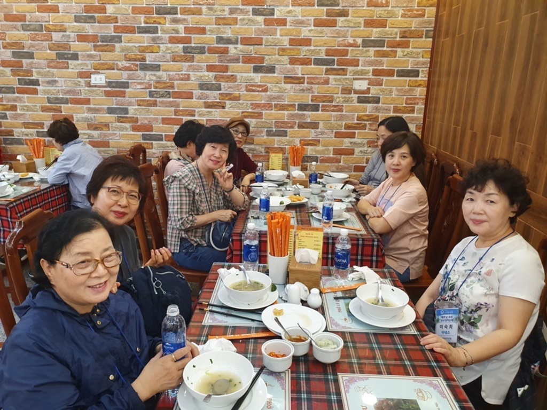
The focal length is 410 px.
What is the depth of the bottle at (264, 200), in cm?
244.5
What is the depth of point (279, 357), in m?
1.16
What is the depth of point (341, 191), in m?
2.94
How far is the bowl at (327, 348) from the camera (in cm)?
122.2
